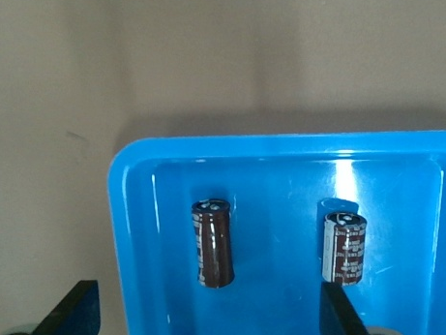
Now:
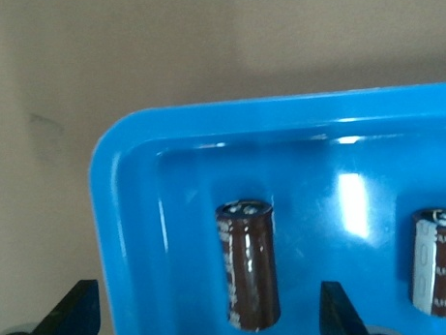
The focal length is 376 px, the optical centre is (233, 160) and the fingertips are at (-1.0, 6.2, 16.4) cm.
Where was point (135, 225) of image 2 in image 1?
[137, 212]
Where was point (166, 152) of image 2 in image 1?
[161, 164]
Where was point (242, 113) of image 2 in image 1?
[211, 145]
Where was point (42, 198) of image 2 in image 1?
[72, 190]
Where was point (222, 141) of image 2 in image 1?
[198, 160]
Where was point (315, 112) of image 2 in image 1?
[261, 147]
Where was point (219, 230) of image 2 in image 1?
[193, 219]
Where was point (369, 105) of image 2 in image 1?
[296, 143]
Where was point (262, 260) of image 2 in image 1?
[222, 241]
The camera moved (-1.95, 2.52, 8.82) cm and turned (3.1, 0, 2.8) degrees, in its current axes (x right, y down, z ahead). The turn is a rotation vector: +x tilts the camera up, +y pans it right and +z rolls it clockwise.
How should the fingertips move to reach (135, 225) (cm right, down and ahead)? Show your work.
Match in image 1: (137, 212)
Lens distortion: small
With the camera's turn undone = (137, 212) rotated by (-3.1, 0, -2.8) degrees = (139, 238)
Shift in y = 238 - 225 = 13 px
Pixels from centre = 238 - 160 = 78 px
Depth = (focal length * move down - pixels from centre * move ahead) / shift = (376 * 2.52 - 78 * 8.82) / 13 = (947.52 - 687.96) / 13 = 259.56 / 13 = 20.0 cm
Right of the camera = (x - centre x) * depth / focal length = (135 - 233) * 20.0 / 376 = -5.2 cm
Down from the camera = (y - centre y) * depth / focal length = (225 - 160) * 20.0 / 376 = 3.5 cm
From the fingertips = (right, down, depth) - fingertips = (-5.2, 3.5, 20.0) - (-1.0, 6.2, 16.4) = (-4.2, -2.7, 3.6) cm
Is that point where the fingertips would close? no
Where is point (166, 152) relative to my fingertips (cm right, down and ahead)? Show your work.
Match in image 1: (161, 164)
Lens distortion: small
With the camera's turn undone = (161, 164) rotated by (-3.1, 0, -2.8) degrees = (162, 188)
Shift in y = 188 - 152 = 36 px
Pixels from centre = 188 - 160 = 28 px
Depth = (focal length * move down - pixels from centre * move ahead) / shift = (376 * 2.52 - 28 * 8.82) / 36 = (947.52 - 246.96) / 36 = 700.56 / 36 = 19.5 cm
Right of the camera = (x - centre x) * depth / focal length = (166 - 233) * 19.5 / 376 = -3.5 cm
Down from the camera = (y - centre y) * depth / focal length = (152 - 160) * 19.5 / 376 = -0.4 cm
From the fingertips = (right, down, depth) - fingertips = (-3.5, -0.4, 19.5) - (-1.0, 6.2, 16.4) = (-2.5, -6.6, 3.1) cm
Is that point where the fingertips would close? no
